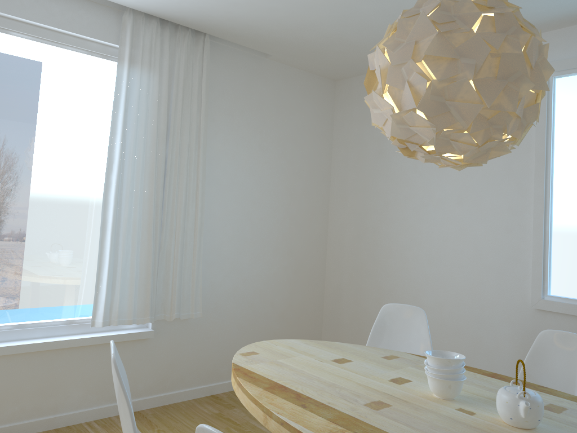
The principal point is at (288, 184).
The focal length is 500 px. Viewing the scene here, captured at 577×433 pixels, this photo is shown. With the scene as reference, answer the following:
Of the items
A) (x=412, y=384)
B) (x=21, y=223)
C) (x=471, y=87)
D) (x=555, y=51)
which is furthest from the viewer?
(x=555, y=51)

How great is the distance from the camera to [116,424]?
3.18m

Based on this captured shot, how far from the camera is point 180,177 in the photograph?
3.57m

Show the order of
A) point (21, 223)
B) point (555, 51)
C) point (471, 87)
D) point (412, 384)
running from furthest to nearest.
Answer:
point (555, 51), point (21, 223), point (412, 384), point (471, 87)

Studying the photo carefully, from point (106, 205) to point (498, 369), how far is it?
2.82 meters

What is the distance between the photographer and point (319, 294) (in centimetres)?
456

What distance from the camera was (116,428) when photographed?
10.2 feet

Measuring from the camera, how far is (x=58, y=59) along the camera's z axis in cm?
320

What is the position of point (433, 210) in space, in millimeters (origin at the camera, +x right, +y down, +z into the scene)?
(1111, 191, 3819)

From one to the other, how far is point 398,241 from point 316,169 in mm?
1012

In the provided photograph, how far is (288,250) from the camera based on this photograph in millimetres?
4330

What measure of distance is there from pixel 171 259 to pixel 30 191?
1003mm

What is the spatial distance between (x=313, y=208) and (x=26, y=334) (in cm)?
246

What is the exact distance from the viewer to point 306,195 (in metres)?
4.48

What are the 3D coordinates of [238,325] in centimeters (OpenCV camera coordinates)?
(-40, 111, 397)

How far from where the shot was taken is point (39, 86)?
3.12 meters

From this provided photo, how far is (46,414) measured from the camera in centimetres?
304

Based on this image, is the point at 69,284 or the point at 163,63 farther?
the point at 163,63

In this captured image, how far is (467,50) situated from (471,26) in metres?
0.09

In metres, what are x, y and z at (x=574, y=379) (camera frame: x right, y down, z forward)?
(1.35, 0.92, 2.36)

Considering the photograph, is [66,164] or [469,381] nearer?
[469,381]

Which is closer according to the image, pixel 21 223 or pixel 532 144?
pixel 21 223

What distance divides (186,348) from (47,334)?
978 millimetres
